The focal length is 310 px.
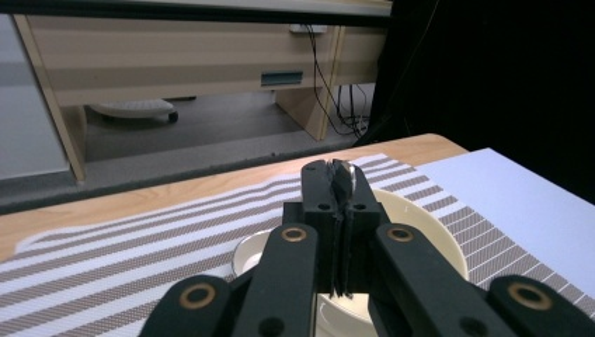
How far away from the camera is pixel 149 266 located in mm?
247

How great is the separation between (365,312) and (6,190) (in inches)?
55.98

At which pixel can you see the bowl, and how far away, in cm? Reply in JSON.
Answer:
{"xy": [435, 228], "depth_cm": 22.9}

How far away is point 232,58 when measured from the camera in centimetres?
124.9

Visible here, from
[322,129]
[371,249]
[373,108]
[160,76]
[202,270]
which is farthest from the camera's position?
[322,129]

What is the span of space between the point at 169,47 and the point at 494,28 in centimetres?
116.0

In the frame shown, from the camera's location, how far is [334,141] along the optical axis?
176.5cm

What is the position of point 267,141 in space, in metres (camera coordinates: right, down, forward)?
(-0.171, -0.151, 1.686)

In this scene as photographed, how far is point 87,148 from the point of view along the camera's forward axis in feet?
4.717

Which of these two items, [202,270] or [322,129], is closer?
[202,270]

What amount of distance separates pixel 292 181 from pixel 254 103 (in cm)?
181.2

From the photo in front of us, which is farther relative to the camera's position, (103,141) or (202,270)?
(103,141)

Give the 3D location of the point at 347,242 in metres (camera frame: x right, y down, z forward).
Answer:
(0.013, 0.020, 0.081)

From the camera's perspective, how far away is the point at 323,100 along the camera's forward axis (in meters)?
1.611

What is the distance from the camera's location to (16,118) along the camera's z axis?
1.010 meters

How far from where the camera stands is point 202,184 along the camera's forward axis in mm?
376

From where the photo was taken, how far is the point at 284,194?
344 millimetres

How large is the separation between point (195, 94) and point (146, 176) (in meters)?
0.413
